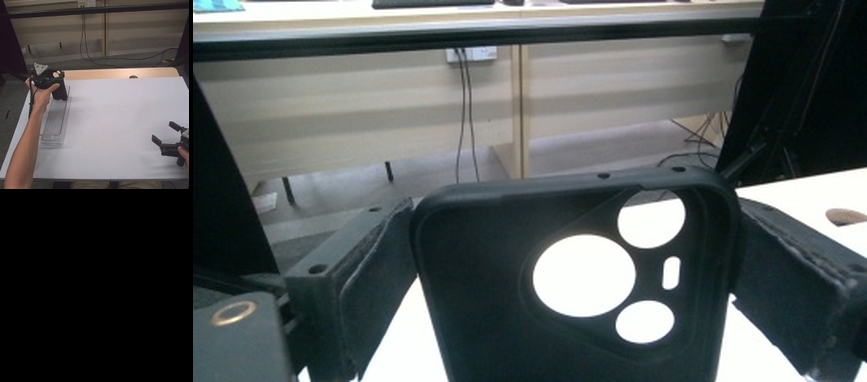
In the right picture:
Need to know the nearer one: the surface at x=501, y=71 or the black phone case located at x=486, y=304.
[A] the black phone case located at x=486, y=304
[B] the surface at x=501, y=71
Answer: [A] the black phone case located at x=486, y=304
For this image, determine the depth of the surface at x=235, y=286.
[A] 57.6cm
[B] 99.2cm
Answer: [B] 99.2cm
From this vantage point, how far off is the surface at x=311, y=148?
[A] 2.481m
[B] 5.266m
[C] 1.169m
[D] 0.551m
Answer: [C] 1.169m
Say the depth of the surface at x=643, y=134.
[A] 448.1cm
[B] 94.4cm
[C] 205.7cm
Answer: [C] 205.7cm
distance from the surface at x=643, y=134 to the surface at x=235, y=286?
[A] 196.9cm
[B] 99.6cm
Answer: [A] 196.9cm
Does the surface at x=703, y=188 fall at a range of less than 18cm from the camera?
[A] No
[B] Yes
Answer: [B] Yes
